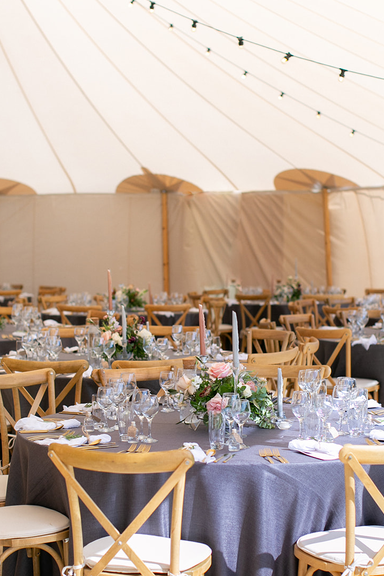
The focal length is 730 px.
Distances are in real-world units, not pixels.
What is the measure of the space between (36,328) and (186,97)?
530 cm

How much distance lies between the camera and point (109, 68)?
33.4 ft

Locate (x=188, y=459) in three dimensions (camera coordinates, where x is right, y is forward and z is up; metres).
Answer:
(-0.01, 2.41, -0.57)

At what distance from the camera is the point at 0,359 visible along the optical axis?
5236 mm

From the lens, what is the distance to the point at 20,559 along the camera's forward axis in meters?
3.29

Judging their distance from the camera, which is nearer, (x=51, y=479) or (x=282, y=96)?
(x=51, y=479)

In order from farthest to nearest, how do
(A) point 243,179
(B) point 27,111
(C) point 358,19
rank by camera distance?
(A) point 243,179 > (B) point 27,111 > (C) point 358,19

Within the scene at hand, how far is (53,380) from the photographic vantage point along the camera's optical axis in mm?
4138

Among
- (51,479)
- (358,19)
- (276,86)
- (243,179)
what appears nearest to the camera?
(51,479)

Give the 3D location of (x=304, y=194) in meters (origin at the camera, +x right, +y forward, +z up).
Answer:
(2.16, 14.13, 1.80)

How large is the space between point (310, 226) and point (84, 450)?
39.9ft

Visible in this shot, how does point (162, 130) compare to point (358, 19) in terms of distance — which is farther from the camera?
point (162, 130)

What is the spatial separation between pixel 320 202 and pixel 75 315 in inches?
235

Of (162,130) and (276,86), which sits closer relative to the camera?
(276,86)

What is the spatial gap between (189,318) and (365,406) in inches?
275

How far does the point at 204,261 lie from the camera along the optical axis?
1493cm

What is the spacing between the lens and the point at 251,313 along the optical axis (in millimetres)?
11673

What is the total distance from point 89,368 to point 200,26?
5.17m

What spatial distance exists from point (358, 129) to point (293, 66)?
200 centimetres

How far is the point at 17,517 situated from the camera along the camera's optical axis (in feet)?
9.89

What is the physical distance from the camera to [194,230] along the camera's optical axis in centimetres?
1484

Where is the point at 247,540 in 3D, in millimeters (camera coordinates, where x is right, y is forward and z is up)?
(212, 2779, -970)

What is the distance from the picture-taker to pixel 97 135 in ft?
39.4
